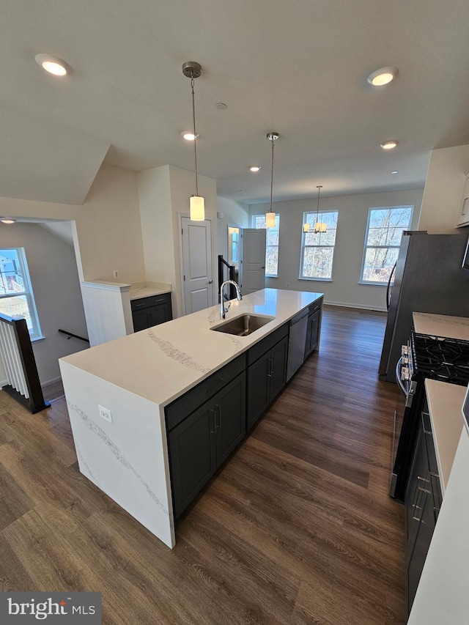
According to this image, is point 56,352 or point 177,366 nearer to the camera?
point 177,366

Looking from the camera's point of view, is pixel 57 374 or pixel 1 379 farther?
pixel 57 374

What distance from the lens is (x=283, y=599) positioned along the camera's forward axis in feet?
4.00

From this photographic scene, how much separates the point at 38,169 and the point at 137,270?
184 centimetres

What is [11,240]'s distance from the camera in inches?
148

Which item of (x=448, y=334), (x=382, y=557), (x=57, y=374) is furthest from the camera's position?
(x=57, y=374)

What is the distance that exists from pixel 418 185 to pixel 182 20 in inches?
226

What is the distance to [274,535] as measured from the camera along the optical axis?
1484 millimetres

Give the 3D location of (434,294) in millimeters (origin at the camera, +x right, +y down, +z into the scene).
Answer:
(2127, -195, 2699)

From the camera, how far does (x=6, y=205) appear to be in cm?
275

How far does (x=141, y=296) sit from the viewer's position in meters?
3.73

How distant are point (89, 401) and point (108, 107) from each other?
7.64 ft

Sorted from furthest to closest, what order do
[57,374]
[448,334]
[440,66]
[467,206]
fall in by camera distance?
1. [57,374]
2. [467,206]
3. [448,334]
4. [440,66]

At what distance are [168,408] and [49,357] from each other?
14.1ft

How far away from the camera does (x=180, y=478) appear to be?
56.2 inches

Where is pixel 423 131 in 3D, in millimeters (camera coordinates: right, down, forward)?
(1923, -1844, 2582)

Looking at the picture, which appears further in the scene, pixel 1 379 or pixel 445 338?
pixel 1 379

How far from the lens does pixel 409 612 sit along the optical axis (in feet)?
3.68

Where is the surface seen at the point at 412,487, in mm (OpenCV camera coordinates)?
(967, 949, 1373)

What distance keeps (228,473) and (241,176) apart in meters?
4.42

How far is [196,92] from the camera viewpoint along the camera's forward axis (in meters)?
1.93

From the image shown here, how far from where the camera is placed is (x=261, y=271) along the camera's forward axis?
736 centimetres

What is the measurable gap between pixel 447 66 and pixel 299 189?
4.12 m
